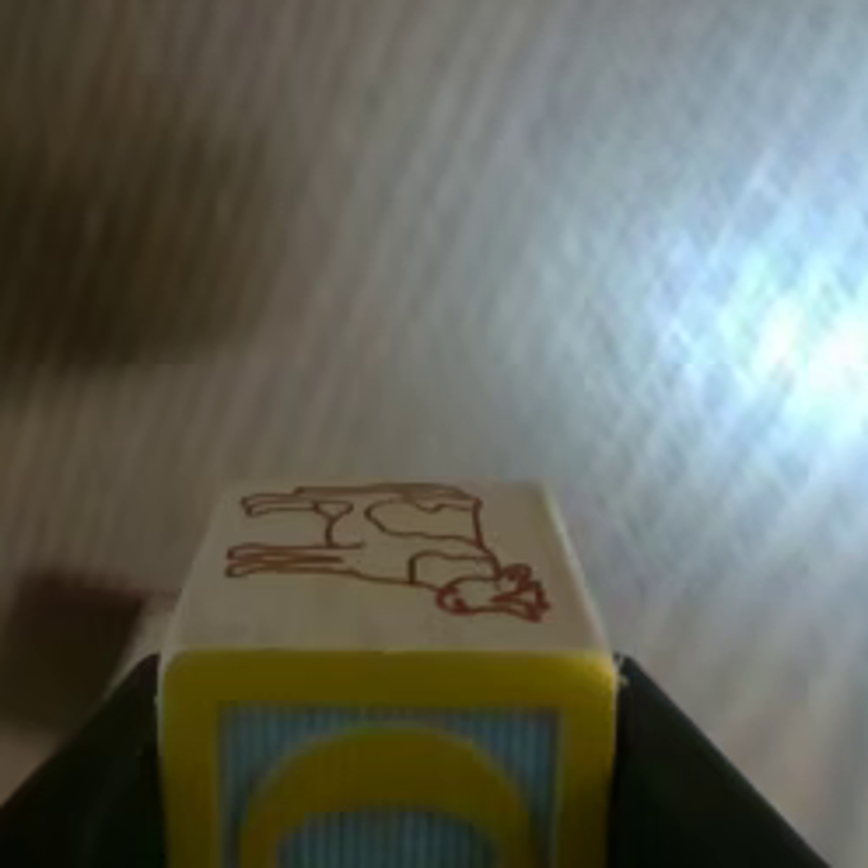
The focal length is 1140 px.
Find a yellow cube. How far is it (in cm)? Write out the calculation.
Location: (386, 670)
Edge pixels: (162, 717), (614, 717)
Span in pixels = 614 - 162 = 452 px
Actual span ≈ 3.0 cm
Distance = focal length * actual span / span in pixels = 1140 * 3.0 / 452 = 7.6 cm
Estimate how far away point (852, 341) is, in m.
0.159
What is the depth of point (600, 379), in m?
0.160
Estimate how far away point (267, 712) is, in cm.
7.4
